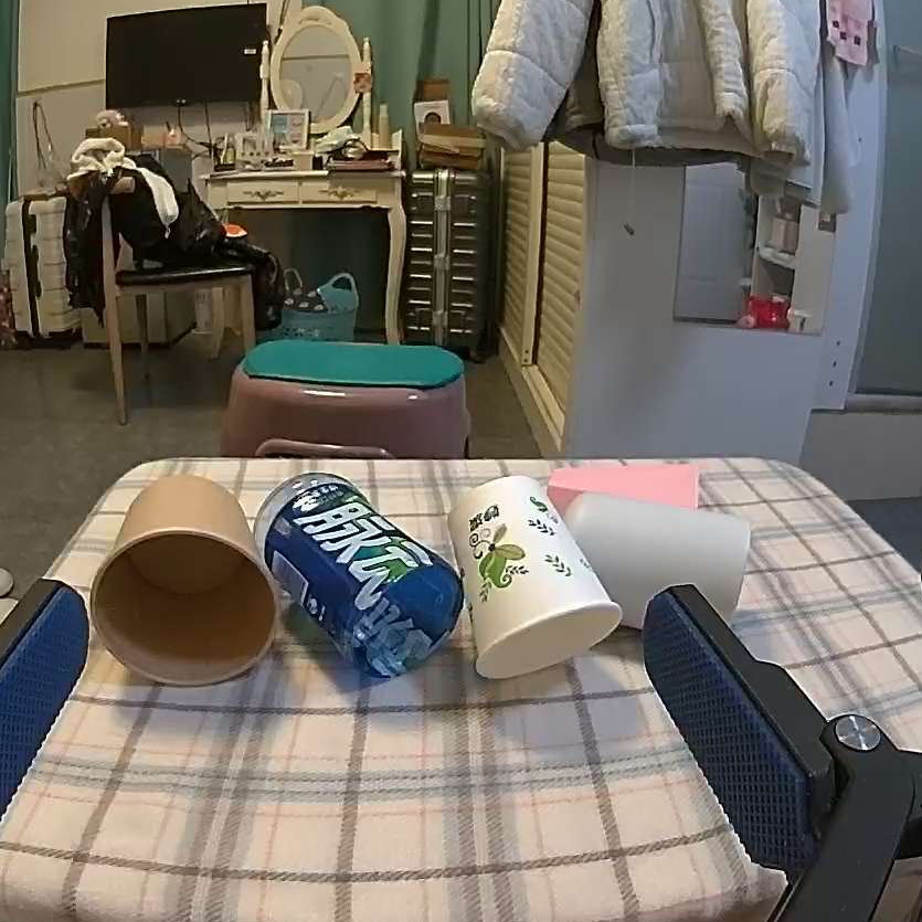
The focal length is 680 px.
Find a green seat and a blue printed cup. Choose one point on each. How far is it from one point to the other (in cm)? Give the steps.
Green seat: pixel (350, 389), depth: about 86.7 cm
Blue printed cup: pixel (360, 573), depth: about 29.5 cm
Difference across the image: about 8.8 cm
Depth difference = 86.7 - 29.5 = 57.2 cm
Total distance = sqrt(difference across the image^2 + depth difference^2) = sqrt(8.8^2 + 57.2^2) = 57.9 cm
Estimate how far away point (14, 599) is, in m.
1.12
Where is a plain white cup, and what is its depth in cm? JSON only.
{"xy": [660, 557], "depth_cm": 29.9}
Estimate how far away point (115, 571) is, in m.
0.30
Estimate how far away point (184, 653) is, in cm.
32.0
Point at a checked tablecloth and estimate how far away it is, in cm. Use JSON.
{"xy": [368, 765], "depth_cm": 26.0}
